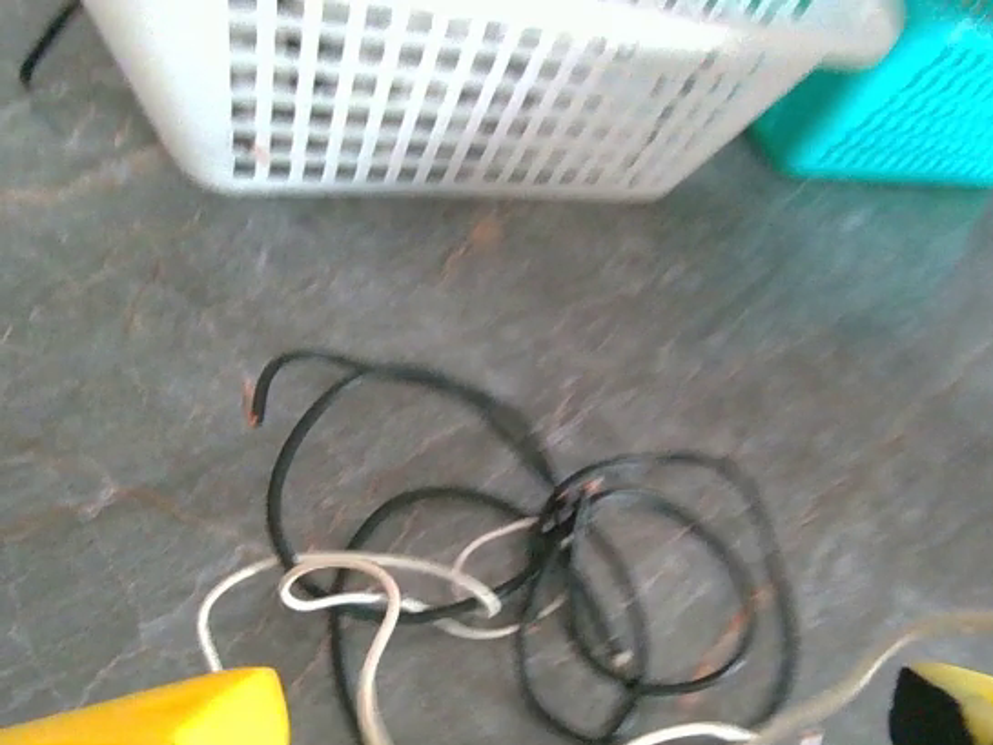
<question>If the teal basket at 990,86 were knocked straight sideways toward the closer of the photo's left and right edges, which edge would it head for, right or left?</question>
<answer>right</answer>
<question>Is more or less of the teal basket at 990,86 found on the photo's right half than on its left half?</question>
<answer>more</answer>
